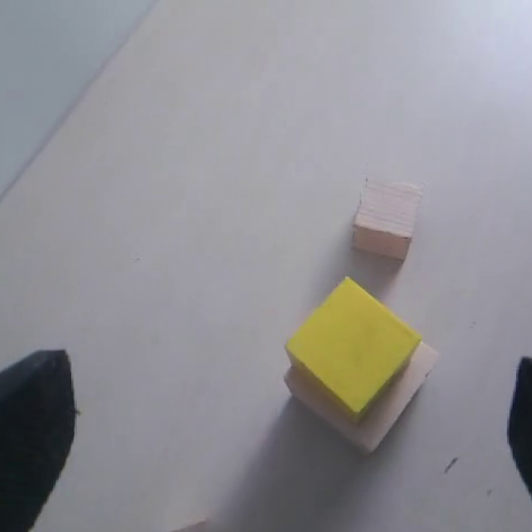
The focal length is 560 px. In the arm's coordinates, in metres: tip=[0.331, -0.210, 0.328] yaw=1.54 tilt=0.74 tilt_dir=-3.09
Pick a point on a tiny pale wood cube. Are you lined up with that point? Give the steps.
Tiny pale wood cube: at (384, 221)
Going straight down, the gripper lands at: (327, 450)
Error right in the image ≈ 0.052 m
Error up in the image ≈ 0.178 m
Image right, in the arm's axes = (cos(yaw), sin(yaw)) = (cos(1.54), sin(1.54)) = (0.031, 1.000)
Image up, in the arm's axes = (-sin(yaw), cos(yaw)) = (-1.000, 0.031)
Move = error right * image right + error up * image up = 0.052 * (0.031, 1.000) + 0.178 * (-1.000, 0.031) = (-0.176, 0.058) m
Goal = tip + move = (0.331, -0.210) + (-0.176, 0.058) = (0.155, -0.152) m
Distance to move = sqrt((-0.176)^2 + 0.058^2) = 0.185 m
Lined up (within 0.02 m)? 0.185 >= 0.02, so no
